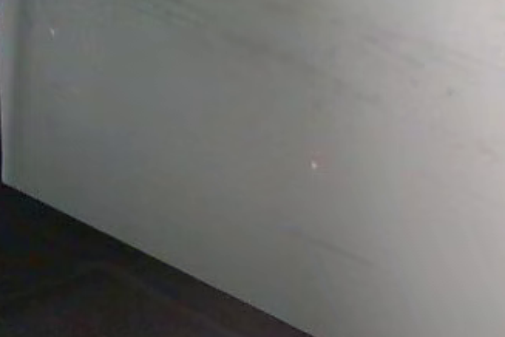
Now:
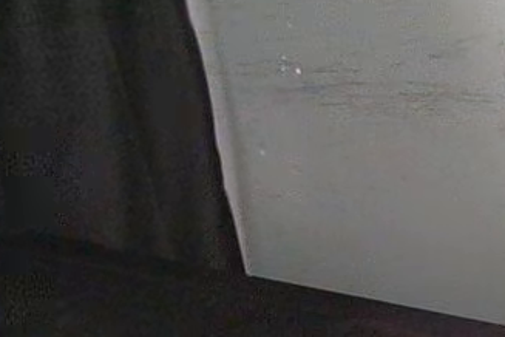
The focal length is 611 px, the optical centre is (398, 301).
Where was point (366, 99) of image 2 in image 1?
[187, 22]
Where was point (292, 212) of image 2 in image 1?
[75, 111]
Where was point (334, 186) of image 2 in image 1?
[129, 99]
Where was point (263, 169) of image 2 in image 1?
[51, 51]
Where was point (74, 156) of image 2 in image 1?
out of view
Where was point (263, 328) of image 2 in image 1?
out of view
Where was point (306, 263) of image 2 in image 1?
[79, 170]
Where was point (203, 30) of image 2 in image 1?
out of view
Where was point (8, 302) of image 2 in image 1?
out of view
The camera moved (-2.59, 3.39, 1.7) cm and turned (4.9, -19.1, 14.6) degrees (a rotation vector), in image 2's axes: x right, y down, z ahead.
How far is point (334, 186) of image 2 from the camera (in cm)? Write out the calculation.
Same point in image 1: (129, 99)
Lens distortion: small
Corrected for the turn = (129, 99) rotated by (-4.9, 19.1, -14.6) degrees = (319, 212)
Parallax in y = 212 - 186 = 26 px
Pixels from centre = 212 - 301 = -89 px
Depth = (focal length * move down - pixels from centre * move ahead) / parallax = (611 * 3.39 - (-89) * 1.7) / 26 = (2071.29 - (-151.3)) / 26 = 2222.59 / 26 = 85.5 cm
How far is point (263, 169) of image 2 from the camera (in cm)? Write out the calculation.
Same point in image 1: (51, 51)
Lens distortion: too large to triangulate
Depth: about 92.4 cm
